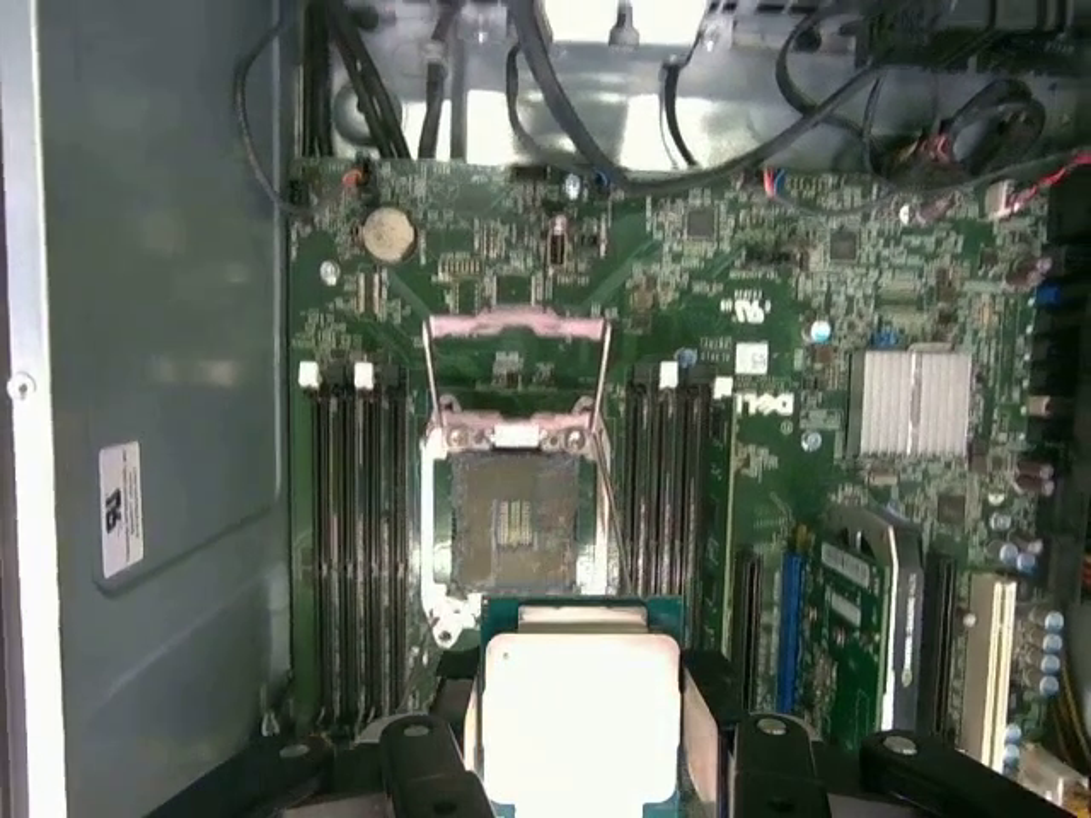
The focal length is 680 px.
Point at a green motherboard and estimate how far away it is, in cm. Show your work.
Pixel: (725, 336)
Opposite edges: (292, 441), (1014, 465)
Size in the image = √((1014 - 292)² + (465 - 441)²) = 722 px
Actual size ≈ 29.9 cm
Depth = focal length · actual size / size in the image = 680 · 29.9 / 722 = 28.2 cm
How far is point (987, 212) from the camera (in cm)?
27.0
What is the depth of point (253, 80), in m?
0.232
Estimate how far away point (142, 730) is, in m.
0.174
